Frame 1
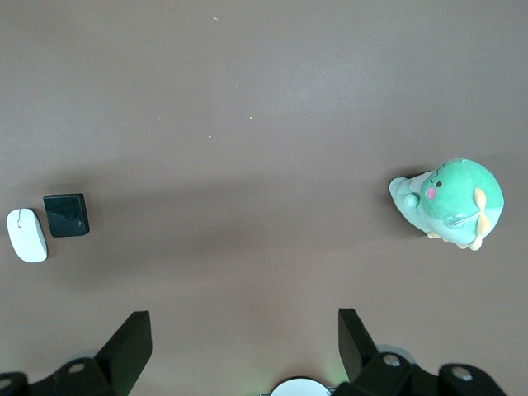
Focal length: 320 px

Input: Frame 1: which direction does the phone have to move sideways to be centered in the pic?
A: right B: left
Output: A
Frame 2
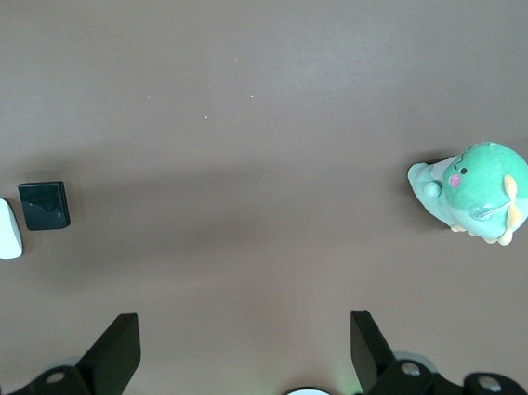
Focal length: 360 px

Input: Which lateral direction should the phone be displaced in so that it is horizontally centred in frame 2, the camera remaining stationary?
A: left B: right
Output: B
